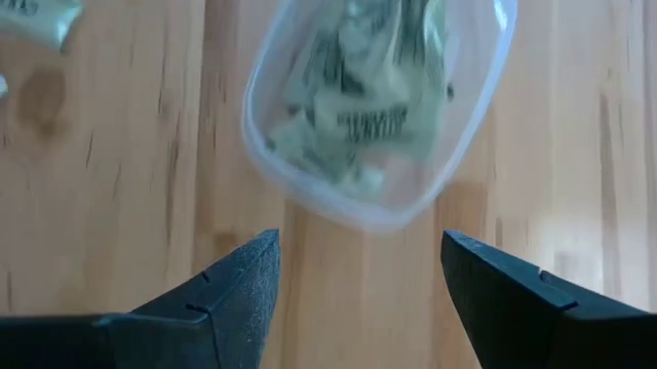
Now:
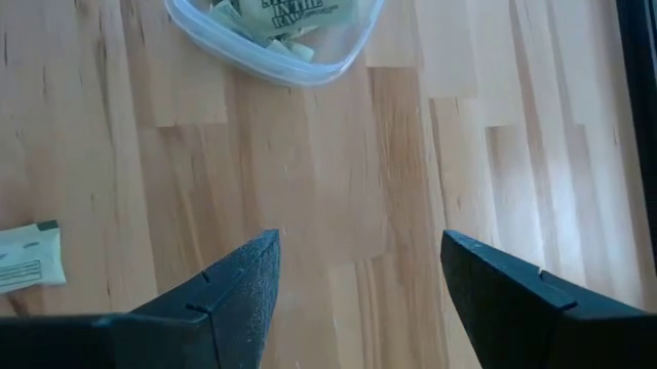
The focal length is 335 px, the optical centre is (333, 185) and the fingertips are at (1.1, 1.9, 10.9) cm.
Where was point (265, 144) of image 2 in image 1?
[317, 263]
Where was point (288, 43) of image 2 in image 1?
[357, 170]
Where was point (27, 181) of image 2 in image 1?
[81, 282]
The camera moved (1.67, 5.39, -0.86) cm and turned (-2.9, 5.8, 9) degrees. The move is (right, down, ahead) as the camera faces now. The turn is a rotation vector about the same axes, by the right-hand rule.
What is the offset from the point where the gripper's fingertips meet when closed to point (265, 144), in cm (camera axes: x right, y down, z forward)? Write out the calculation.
Match in image 1: (317, 263)
Lens distortion: small
Without the rotation = (317, 263) rotated by (2.9, -5.8, -9) degrees = (294, 250)
Parallax in y = 250 - 144 = 106 px
Pixels from centre = 250 - 185 = 65 px
Depth = (focal length · move down - pixels from centre · move ahead) / parallax = (335 · 5.39 - 65 · (-0.86)) / 106 = (1805.65 - (-55.9)) / 106 = 1861.55 / 106 = 17.6 cm
Right of the camera = (x - centre x) · depth / focal length = (265 - 333) · 17.6 / 335 = -3.6 cm
Down from the camera = (y - centre y) · depth / focal length = (144 - 185) · 17.6 / 335 = -2.2 cm
From the fingertips = (right, down, depth) - fingertips = (-3.6, -2.2, 17.6) - (1.1, 1.9, 10.9) = (-4.7, -4.1, 6.7) cm
Between the fingers? no
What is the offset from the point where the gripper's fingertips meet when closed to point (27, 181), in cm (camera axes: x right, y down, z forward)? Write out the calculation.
Match in image 1: (81, 282)
Lens distortion: small
Without the rotation = (81, 282) rotated by (2.9, -5.8, -9) degrees = (47, 315)
Parallax in y = 315 - 181 = 134 px
Pixels from centre = 315 - 185 = 130 px
Depth = (focal length · move down - pixels from centre · move ahead) / parallax = (335 · 5.39 - 130 · (-0.86)) / 134 = (1805.65 - (-111.8)) / 134 = 1917.45 / 134 = 14.3 cm
Right of the camera ≈ -13.3 cm
Down from the camera ≈ -0.2 cm
From the fingertips = (right, down, depth) - fingertips = (-13.3, -0.2, 14.3) - (1.1, 1.9, 10.9) = (-14.4, -2.1, 3.4) cm
Between the fingers? no
